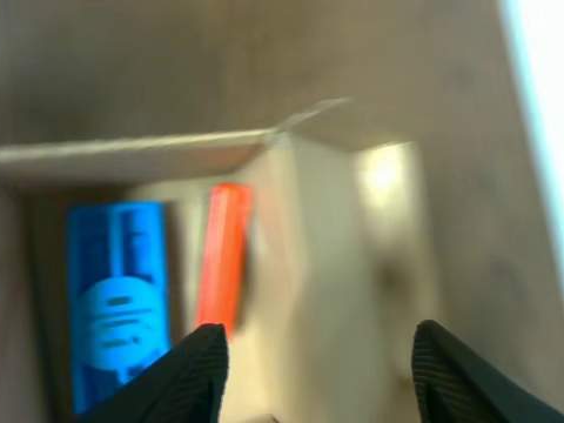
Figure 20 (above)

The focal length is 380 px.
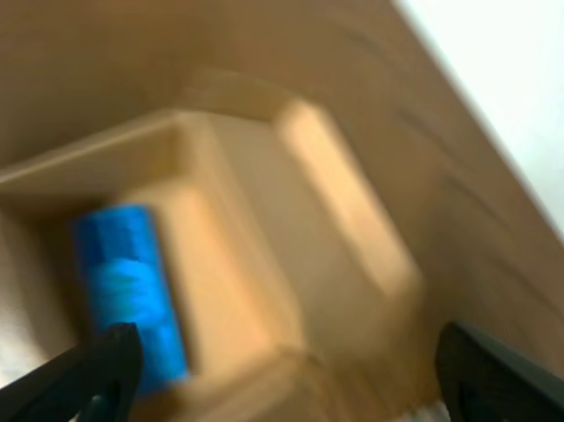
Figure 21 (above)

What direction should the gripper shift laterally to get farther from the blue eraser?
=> right
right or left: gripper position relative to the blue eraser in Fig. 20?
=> right
